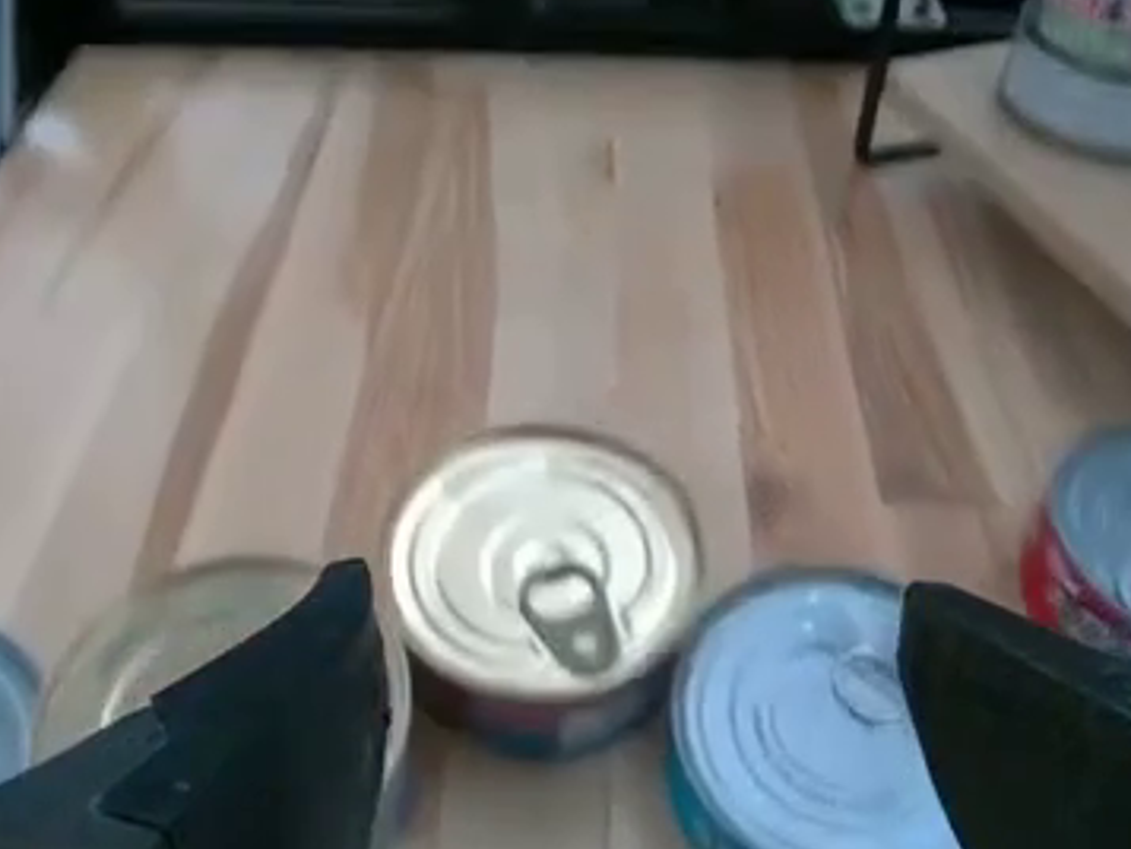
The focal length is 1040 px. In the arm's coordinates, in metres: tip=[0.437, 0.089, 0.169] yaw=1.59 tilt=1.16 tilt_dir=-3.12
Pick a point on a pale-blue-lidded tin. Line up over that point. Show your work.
Pale-blue-lidded tin: pixel (812, 736)
Spot straight below the gripper: below the picture
Error right in the picture ≈ 0.049 m
Error up in the picture ≈ 0.064 m
Picture right, in the arm's axes = (cos(yaw), sin(yaw)) = (cos(1.59), sin(1.59)) = (-0.019, 1.000)
Picture up, in the arm's axes = (-sin(yaw), cos(yaw)) = (-1.000, -0.019)
Move = error right * picture right + error up * picture up = 0.049 * (-0.019, 1.000) + 0.064 * (-1.000, -0.019) = (-0.065, 0.048) m
New position = tip + move = (0.437, 0.089) + (-0.065, 0.048) = (0.372, 0.137) m
Length of the move = sqrt((-0.065)^2 + 0.048^2) = 0.081 m
Lined up to begin with (within 0.02 m)? 0.081 >= 0.02, so no
